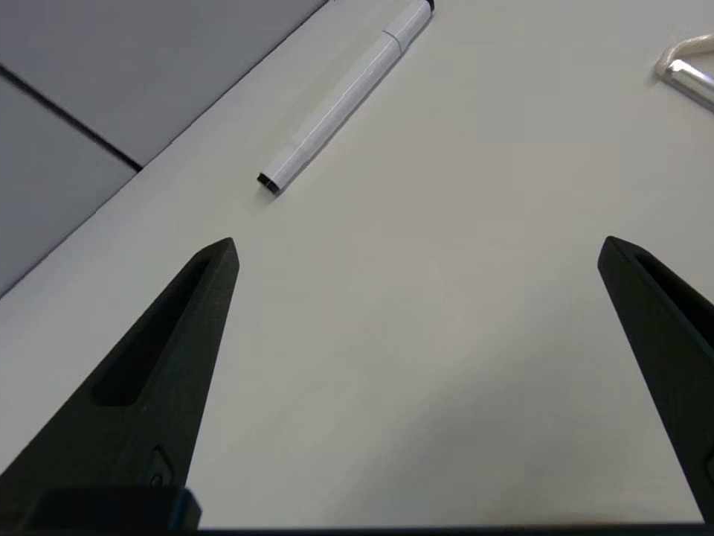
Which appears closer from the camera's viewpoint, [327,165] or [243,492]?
[243,492]

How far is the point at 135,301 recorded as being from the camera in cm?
29.3

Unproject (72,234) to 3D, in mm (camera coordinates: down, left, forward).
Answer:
(-21, 177, 310)

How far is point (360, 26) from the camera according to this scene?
311 millimetres

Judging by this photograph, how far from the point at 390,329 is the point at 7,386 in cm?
22.9

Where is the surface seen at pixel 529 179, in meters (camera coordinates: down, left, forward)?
(-0.051, -0.099, 0.269)

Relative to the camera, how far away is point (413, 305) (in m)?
0.263

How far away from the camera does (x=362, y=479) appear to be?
0.246m

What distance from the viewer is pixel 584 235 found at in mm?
256

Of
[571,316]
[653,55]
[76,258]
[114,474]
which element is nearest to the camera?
[114,474]

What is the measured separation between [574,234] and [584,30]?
0.132 metres

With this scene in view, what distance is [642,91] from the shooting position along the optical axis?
27.0cm

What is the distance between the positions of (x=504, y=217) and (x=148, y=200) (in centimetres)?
21.7

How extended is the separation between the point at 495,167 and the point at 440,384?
5.02 inches

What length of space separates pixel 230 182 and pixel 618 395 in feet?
0.818

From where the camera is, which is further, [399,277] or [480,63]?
[480,63]

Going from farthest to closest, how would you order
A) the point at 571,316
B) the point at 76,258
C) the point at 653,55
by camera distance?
the point at 76,258, the point at 653,55, the point at 571,316

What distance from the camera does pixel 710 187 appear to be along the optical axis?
0.250 metres

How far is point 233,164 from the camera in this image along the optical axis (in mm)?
303

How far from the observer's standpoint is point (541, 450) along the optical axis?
0.233m

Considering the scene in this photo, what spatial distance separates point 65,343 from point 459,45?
11.79 inches

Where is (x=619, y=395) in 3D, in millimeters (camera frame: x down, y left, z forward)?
(65, -133, 233)
